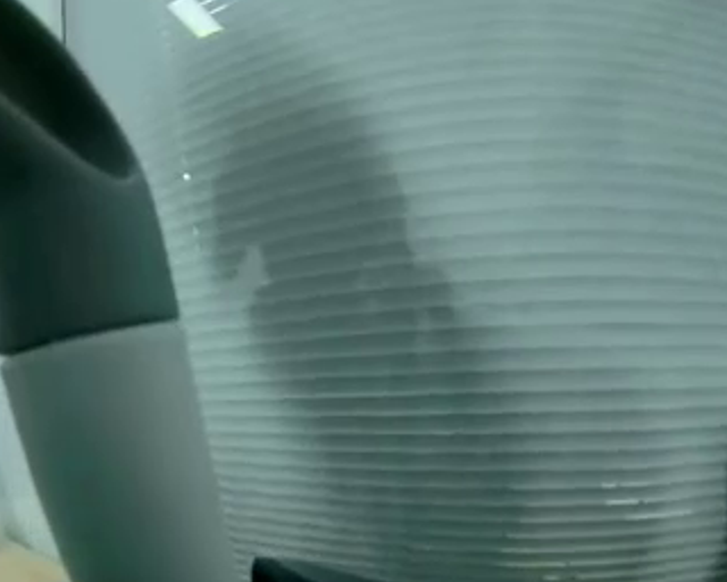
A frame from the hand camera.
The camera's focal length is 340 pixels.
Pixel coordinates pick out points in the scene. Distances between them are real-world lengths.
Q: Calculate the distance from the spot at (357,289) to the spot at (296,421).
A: 16.0 cm
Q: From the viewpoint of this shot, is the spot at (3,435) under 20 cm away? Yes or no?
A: no
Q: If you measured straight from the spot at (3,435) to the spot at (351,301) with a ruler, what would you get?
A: 79.0 cm
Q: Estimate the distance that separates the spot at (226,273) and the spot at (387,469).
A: 28.4 cm
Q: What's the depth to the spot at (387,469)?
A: 35.0 cm
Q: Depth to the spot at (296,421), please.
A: 36.3 cm
